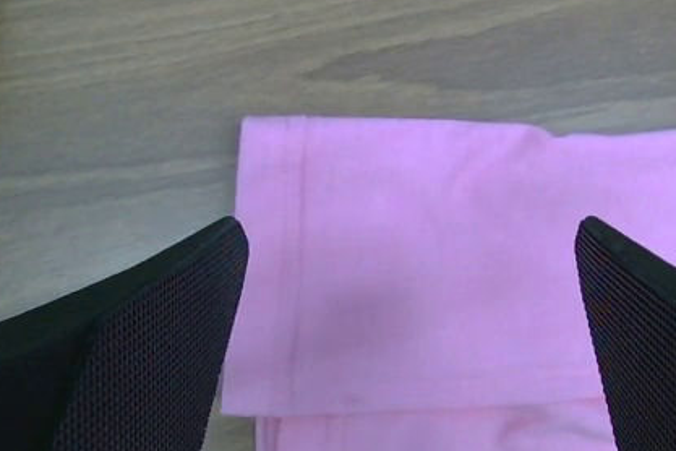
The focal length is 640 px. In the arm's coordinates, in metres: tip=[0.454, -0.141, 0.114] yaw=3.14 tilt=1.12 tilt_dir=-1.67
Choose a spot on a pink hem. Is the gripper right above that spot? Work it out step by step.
Pink hem: at (397, 242)
Where the gripper would land: (371, 258)
Error right in the picture ~ 0.010 m
Error up in the picture ~ 0.006 m
Picture right, in the arm's axes = (cos(yaw), sin(yaw)) = (cos(3.14), sin(3.14)) = (-1.000, 0.002)
Picture up, in the arm's axes = (-sin(yaw), cos(yaw)) = (-0.002, -1.000)
Move = error right * picture right + error up * picture up = 0.010 * (-1.000, 0.002) + 0.006 * (-0.002, -1.000) = (-0.010, -0.006) m
New position = tip + move = (0.454, -0.141) + (-0.010, -0.006) = (0.444, -0.147) m
Length of the move = sqrt((-0.010)**2 + (-0.006)**2) = 0.012 m
Lined up (within 0.02 m)? 0.012 < 0.02, so yes
